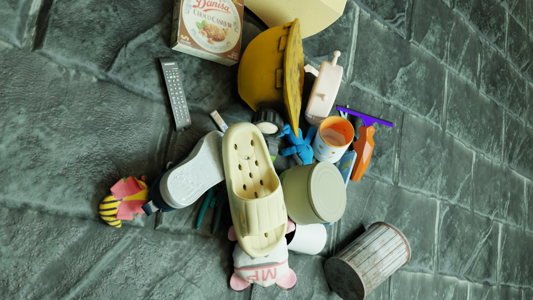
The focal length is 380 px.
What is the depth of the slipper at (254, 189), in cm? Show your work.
Edge pixels: (239, 122), (266, 255)
Real span parallel to the image plane ≈ 25.3 cm
Span in the image = √((266 - 239)² + (255 - 122)²) = 136 px
Distance from the camera = focal length × real span / span in the image = 380 × 25.3 / 136 = 70.7 cm
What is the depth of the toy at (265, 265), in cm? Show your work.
Edge pixels: (288, 219), (288, 290)
Real span parallel to the image plane ≈ 14.8 cm
Span in the image = 290 - 219 = 71 px
Distance from the camera = focal length × real span / span in the image = 380 × 14.8 / 71 = 79.2 cm
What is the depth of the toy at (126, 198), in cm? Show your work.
Edge pixels: (120, 179), (120, 227)
Real span parallel to the image plane ≈ 8.4 cm
Span in the image = 227 - 179 = 48 px
Distance from the camera = focal length × real span / span in the image = 380 × 8.4 / 48 = 66.5 cm
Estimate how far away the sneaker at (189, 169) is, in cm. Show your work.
Edge pixels: (142, 206), (223, 134)
Real span parallel to the image plane ≈ 20.5 cm
Span in the image = √((223 - 142)² + (206 - 134)²) = 108 px
Distance from the camera = focal length × real span / span in the image = 380 × 20.5 / 108 = 72.1 cm
